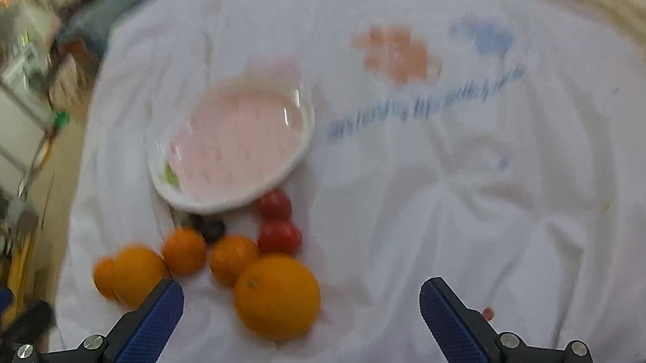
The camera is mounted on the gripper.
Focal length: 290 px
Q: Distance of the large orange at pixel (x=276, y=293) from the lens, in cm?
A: The range from the camera to the large orange at pixel (x=276, y=293) is 18.7 cm.
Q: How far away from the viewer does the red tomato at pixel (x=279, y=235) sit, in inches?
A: From the viewpoint of this photo, the red tomato at pixel (x=279, y=235) is 9.4 in away.
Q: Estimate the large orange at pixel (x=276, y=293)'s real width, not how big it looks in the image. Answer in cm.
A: The large orange at pixel (x=276, y=293) measures 6.2 cm across.
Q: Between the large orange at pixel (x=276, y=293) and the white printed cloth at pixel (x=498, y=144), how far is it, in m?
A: The 3D distance between the white printed cloth at pixel (x=498, y=144) and the large orange at pixel (x=276, y=293) comes to 0.248 m.
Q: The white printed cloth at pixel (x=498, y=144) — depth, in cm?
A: The white printed cloth at pixel (x=498, y=144) is at a depth of 23.4 cm.
